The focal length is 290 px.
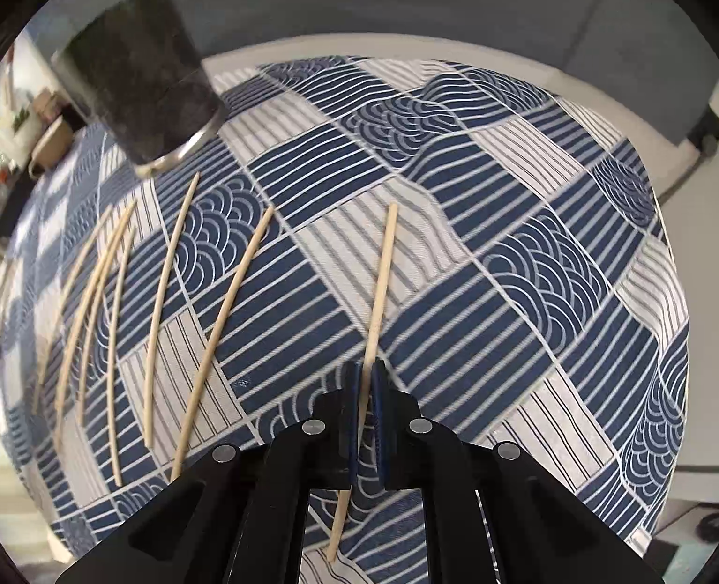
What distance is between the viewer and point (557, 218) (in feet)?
0.50

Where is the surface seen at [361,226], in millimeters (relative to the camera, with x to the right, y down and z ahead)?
(1, -36, 157)

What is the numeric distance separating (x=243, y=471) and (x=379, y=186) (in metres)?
0.16

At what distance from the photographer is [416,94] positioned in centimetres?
20.0

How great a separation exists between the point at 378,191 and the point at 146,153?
203mm

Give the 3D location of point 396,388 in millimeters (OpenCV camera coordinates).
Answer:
(17, 44, 127)

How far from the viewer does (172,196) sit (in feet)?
0.59

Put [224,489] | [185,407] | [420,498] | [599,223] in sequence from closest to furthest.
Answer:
[224,489], [420,498], [185,407], [599,223]

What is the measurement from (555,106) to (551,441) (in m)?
0.30

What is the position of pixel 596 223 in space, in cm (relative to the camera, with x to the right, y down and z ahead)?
(16.9, -5.0, 15.0)

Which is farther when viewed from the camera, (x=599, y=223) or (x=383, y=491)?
(x=599, y=223)

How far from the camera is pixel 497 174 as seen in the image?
0.544 feet

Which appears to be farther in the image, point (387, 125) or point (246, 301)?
point (387, 125)

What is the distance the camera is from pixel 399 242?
0.15m

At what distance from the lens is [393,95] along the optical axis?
0.20 meters

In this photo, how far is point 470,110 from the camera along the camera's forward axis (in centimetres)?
19.1

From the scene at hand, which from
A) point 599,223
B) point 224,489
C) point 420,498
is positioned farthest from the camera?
point 599,223

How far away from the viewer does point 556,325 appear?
0.13 metres

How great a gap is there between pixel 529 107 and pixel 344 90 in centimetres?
17.2

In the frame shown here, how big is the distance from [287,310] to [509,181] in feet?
0.53

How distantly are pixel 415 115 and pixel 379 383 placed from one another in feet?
0.63

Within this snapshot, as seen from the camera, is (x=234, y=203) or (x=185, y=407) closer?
(x=185, y=407)

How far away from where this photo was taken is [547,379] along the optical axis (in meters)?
0.12
